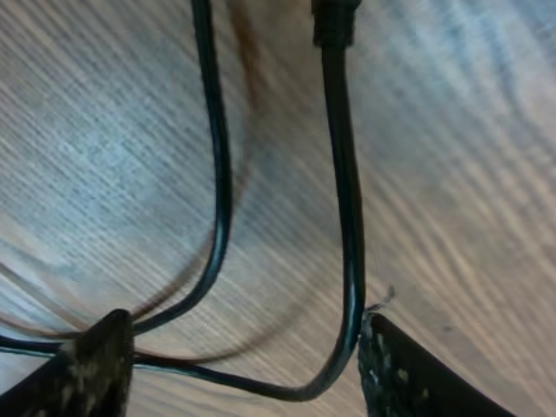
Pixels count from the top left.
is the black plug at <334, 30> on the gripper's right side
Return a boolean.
True
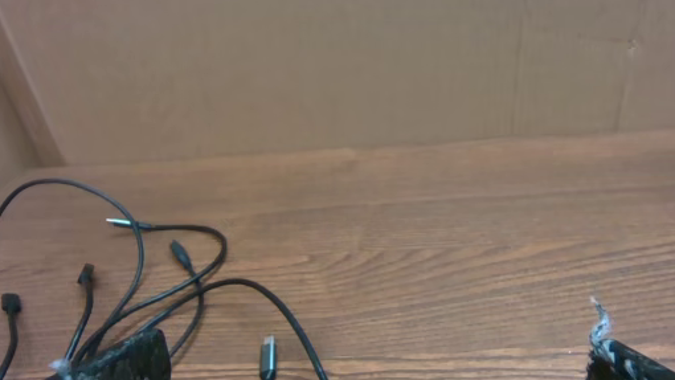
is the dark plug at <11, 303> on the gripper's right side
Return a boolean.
False
